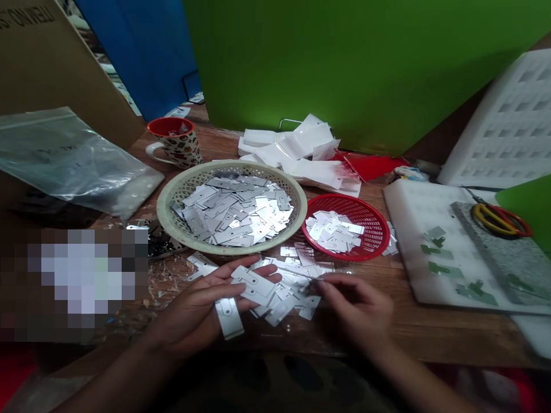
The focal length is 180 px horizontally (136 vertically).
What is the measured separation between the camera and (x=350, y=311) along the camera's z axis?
0.703ft

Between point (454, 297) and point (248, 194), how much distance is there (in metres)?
0.398

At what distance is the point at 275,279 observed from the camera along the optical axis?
0.800ft

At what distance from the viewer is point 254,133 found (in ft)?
1.605

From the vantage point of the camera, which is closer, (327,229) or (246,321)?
(246,321)

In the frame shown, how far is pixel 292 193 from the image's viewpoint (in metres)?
0.345

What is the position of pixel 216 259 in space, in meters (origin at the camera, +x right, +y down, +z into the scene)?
(-0.104, 0.123, 0.321)

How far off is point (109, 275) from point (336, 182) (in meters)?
0.477

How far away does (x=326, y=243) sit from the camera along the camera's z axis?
1.144 feet

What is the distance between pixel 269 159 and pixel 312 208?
18.8 centimetres

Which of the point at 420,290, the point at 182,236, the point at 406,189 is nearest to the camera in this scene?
the point at 182,236

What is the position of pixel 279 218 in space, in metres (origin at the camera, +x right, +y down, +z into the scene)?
(0.008, 0.028, 0.319)

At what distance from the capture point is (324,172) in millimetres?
425

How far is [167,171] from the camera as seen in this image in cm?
42.4

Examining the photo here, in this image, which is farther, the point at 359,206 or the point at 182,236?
the point at 359,206

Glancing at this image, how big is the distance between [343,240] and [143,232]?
353 millimetres

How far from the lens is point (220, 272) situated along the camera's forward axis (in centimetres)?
25.2

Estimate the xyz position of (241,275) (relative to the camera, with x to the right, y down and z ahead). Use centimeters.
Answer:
(-4.6, 12.6, 25.1)

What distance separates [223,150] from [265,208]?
292 millimetres

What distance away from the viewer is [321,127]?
0.470 meters

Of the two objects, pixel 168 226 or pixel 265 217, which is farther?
pixel 265 217

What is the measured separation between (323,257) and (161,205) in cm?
30.3

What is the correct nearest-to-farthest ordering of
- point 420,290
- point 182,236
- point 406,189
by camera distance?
1. point 182,236
2. point 420,290
3. point 406,189
